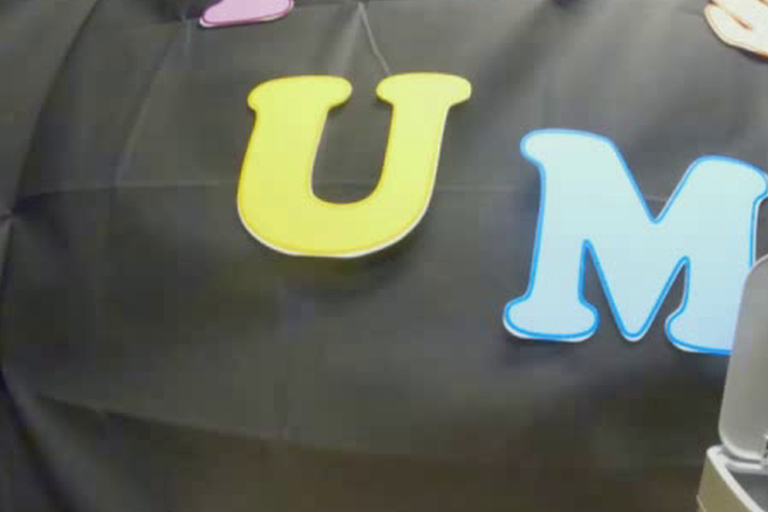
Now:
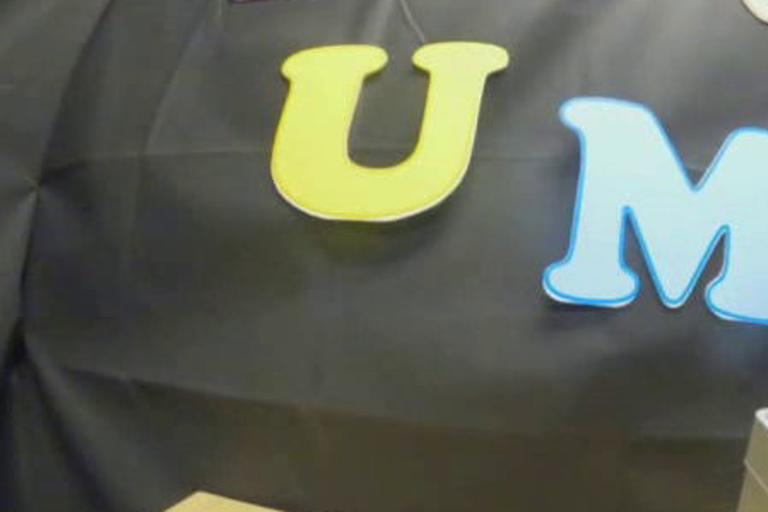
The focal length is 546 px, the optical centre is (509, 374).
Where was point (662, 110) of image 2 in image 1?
[624, 140]
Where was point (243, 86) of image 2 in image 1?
[211, 117]
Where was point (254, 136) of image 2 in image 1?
[220, 168]
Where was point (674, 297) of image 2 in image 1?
[634, 330]
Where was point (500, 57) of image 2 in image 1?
[463, 88]
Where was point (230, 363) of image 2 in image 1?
[200, 396]
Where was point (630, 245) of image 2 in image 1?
[589, 279]
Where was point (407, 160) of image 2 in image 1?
[370, 195]
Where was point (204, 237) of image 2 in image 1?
[173, 270]
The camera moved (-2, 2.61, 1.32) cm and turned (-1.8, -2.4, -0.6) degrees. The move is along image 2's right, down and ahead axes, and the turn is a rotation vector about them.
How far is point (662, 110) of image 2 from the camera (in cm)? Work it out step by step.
Match in image 1: (624, 140)
Lens distortion: too large to triangulate
Estimated depth ≈ 66.6 cm
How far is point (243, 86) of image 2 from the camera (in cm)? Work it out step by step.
Match in image 1: (211, 117)
Lens distortion: too large to triangulate
Estimated depth ≈ 68.7 cm
